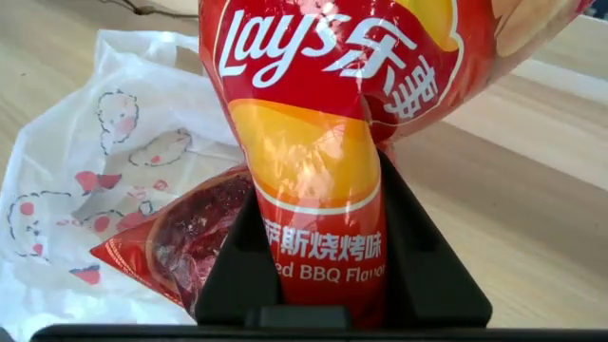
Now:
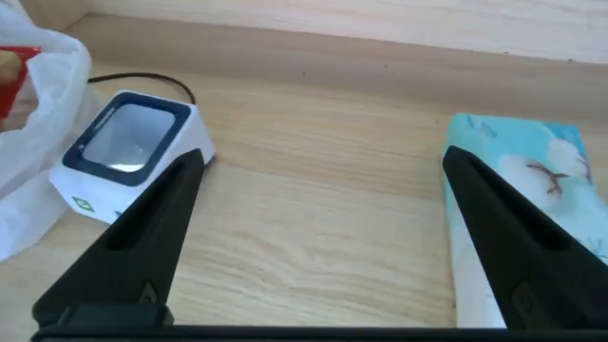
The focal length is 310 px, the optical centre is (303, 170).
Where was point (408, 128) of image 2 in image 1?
out of view
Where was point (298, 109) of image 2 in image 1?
[485, 240]
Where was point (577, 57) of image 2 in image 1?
out of view
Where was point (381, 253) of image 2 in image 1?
out of view
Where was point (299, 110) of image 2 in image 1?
[486, 242]
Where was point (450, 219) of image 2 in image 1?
out of view
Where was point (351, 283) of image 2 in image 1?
out of view
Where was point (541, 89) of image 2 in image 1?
out of view
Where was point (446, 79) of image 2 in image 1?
out of view
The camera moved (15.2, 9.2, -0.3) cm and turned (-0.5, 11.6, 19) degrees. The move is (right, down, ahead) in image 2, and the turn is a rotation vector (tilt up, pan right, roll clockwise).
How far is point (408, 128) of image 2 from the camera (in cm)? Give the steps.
Same point in image 1: out of view, so can't triangulate
Depth ≈ 36.7 cm
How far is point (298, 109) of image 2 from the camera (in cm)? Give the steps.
Same point in image 1: (485, 240)
Lens distortion: small
With the camera's turn undone = (485, 240) rotated by (0.5, -11.6, -19) degrees = (420, 183)
Disparity in x = 420 - 298 = 122 px
Pixels from centre = 420 - 303 = 117 px
Depth = (focal length · move right - pixels from centre · move ahead) / disparity = (310 · 15.2 - 117 · (-0.3)) / 122 = (4712 - (-35.1)) / 122 = 4747.1 / 122 = 38.9 cm
